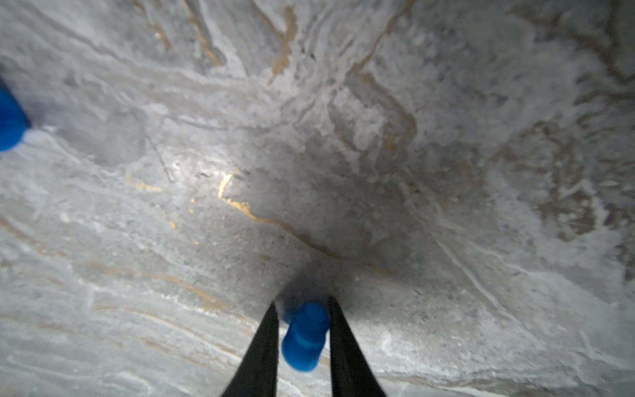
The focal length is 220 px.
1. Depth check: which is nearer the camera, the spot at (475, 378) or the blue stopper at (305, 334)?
The blue stopper at (305, 334), it seems.
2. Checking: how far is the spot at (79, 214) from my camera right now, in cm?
Looks like 7.4 cm.
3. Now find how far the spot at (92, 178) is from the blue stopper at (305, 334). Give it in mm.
About 86 mm apart.
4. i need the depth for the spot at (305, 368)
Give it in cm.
The depth is 8.4 cm.
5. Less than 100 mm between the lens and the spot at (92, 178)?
Yes.
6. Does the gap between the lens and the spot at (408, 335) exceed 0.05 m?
Yes.
